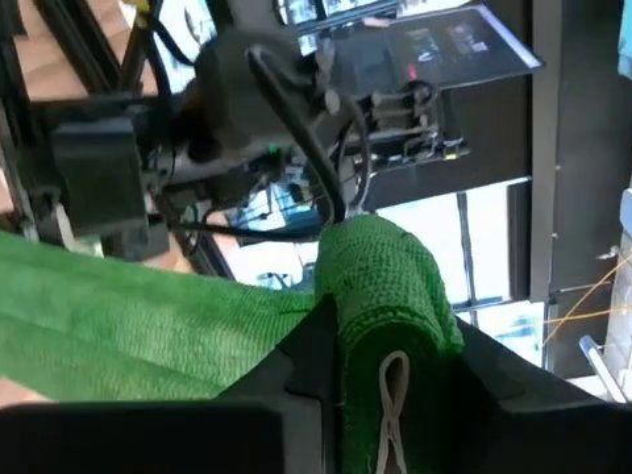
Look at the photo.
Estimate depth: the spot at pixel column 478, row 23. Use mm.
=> Close to 1129 millimetres.
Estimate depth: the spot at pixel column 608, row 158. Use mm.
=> Close to 3272 millimetres.
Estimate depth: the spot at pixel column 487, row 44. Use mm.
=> Close to 1045 millimetres.
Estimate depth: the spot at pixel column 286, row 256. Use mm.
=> Close to 3366 millimetres.
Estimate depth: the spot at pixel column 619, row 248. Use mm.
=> Close to 3589 millimetres.
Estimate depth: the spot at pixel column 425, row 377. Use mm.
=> Close to 76 millimetres.
